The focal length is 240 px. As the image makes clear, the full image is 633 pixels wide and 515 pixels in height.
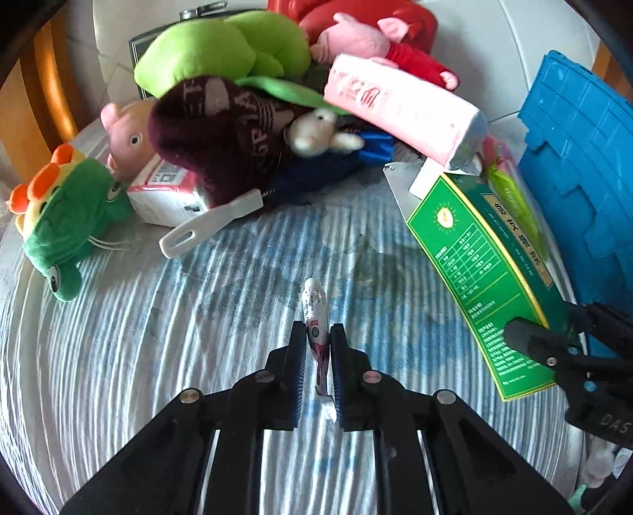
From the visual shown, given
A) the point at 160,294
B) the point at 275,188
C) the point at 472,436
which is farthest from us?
the point at 275,188

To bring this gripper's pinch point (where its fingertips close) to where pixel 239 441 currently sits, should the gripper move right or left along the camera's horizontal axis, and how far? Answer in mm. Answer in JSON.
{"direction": "left", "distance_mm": 19}

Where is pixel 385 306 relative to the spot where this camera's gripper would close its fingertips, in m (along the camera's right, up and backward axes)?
(0.056, 0.004, -0.057)

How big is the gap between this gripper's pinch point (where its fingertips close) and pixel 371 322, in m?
0.066

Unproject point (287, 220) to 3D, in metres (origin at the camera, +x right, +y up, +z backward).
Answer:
(-0.026, 0.044, -0.220)

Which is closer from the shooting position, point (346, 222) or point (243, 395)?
point (243, 395)

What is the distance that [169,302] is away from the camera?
171 mm

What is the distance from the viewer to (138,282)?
6.90 inches

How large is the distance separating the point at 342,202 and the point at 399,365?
0.528 feet

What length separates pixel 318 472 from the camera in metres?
0.121

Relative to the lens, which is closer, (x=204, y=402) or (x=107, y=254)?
(x=204, y=402)

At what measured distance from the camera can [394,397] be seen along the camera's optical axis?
0.210 feet

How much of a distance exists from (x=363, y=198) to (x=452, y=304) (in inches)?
5.41

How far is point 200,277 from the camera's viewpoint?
184 millimetres

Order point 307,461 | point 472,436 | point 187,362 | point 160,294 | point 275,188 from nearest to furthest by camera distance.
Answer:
point 472,436
point 307,461
point 187,362
point 160,294
point 275,188

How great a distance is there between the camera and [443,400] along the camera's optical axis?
61mm

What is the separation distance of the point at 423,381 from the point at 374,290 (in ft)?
0.277

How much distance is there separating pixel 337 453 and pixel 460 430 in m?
0.116

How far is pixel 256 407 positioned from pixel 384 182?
0.263 m

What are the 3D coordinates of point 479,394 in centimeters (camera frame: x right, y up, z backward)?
(14.1, -10.8, -15.3)

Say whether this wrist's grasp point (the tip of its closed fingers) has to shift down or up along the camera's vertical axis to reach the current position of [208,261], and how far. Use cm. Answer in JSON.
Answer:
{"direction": "up", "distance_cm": 4.0}

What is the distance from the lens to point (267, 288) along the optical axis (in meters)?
0.186

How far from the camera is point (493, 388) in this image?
0.511ft

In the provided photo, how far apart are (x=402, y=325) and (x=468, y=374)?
77 millimetres

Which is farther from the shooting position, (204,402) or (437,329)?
(437,329)

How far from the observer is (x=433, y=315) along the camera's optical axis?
0.187m

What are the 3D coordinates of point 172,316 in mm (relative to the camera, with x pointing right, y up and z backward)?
(-113, -38, -166)
